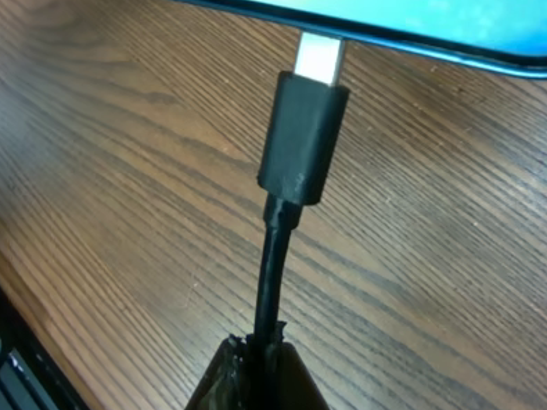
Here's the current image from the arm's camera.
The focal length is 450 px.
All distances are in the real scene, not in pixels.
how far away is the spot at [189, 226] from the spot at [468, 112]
~17.1 centimeters
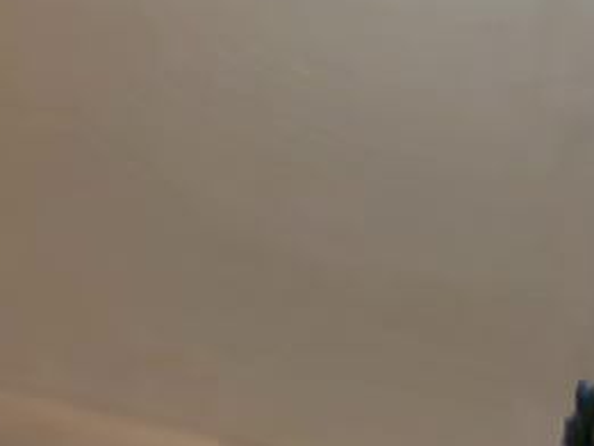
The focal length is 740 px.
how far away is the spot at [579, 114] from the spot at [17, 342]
~68.7 centimeters
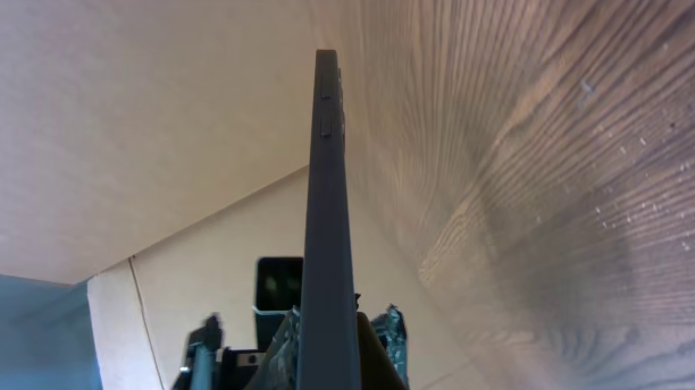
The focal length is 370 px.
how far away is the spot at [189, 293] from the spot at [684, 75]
~102.9 centimeters
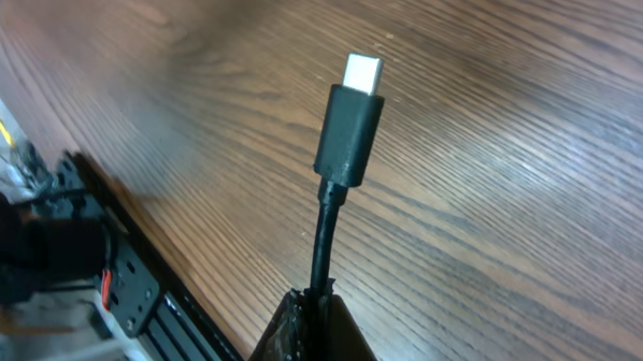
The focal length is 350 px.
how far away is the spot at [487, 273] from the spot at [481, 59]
~13.6 centimeters
